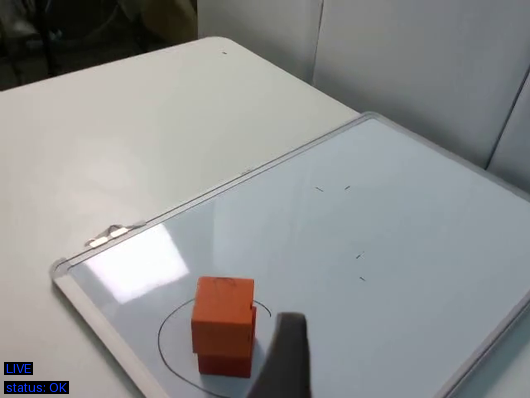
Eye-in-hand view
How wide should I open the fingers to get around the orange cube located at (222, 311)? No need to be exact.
roughly 5 centimeters

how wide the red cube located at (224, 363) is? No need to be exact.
roughly 5 centimeters

